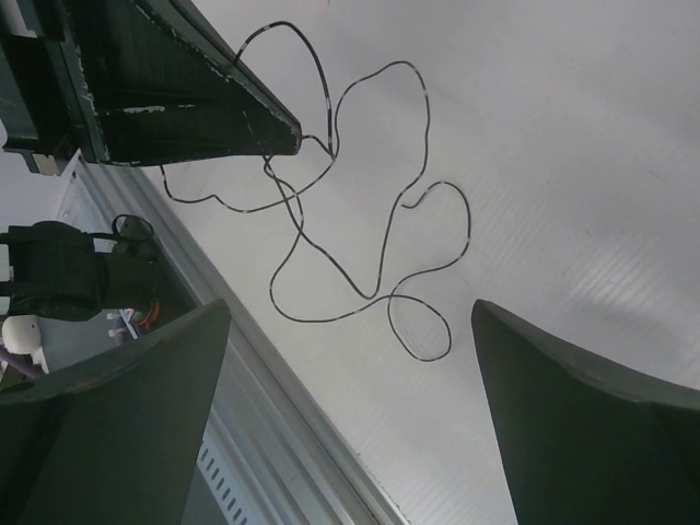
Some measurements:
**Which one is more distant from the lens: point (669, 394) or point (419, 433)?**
Point (419, 433) is further.

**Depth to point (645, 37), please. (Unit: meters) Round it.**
It's roughly 0.23 m from the lens.

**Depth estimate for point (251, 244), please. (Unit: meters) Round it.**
It's 0.41 m away.

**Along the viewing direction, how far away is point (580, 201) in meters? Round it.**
It's roughly 0.24 m from the lens.

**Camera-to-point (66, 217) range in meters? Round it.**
0.66 m or so.

